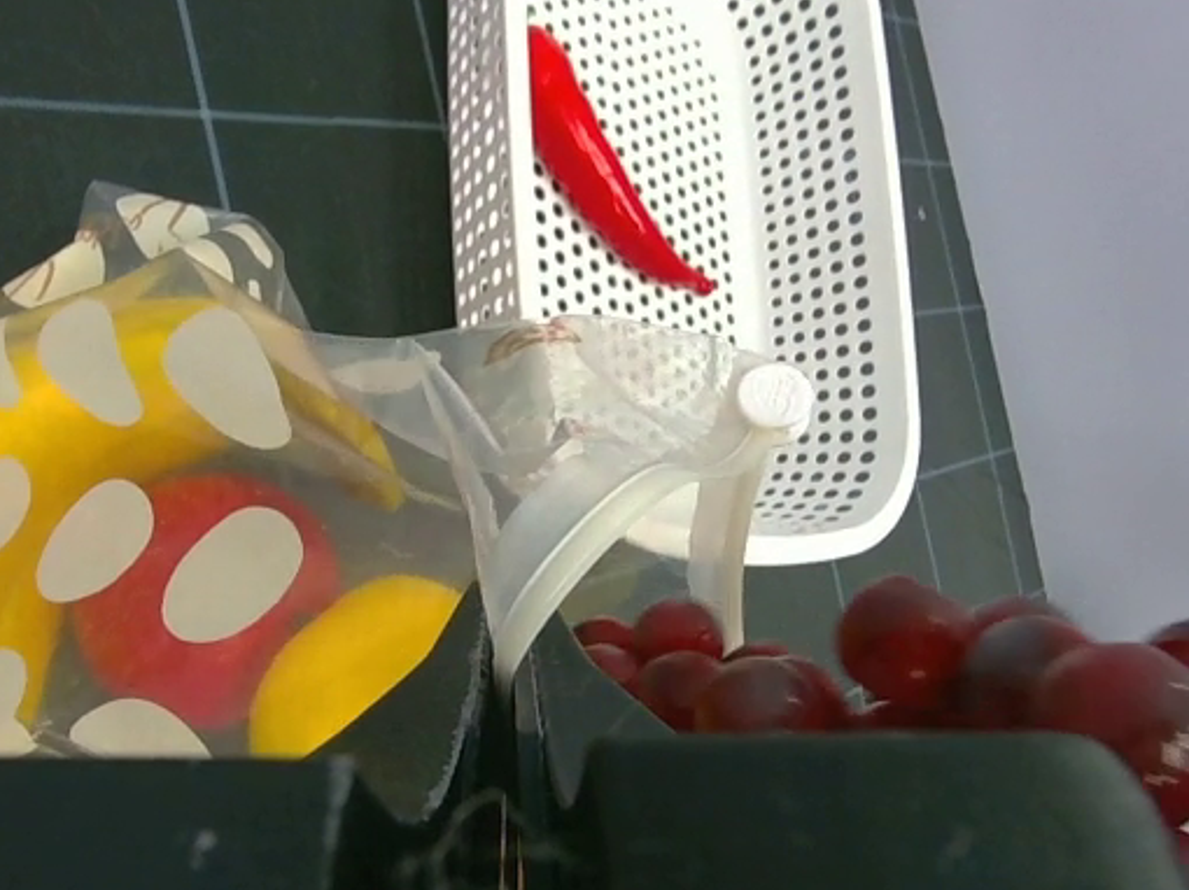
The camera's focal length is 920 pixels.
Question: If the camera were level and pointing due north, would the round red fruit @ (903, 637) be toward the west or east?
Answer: east

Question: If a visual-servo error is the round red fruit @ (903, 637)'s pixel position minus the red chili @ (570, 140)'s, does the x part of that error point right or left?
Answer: right

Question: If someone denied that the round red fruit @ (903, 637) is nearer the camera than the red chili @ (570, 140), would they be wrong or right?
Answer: wrong

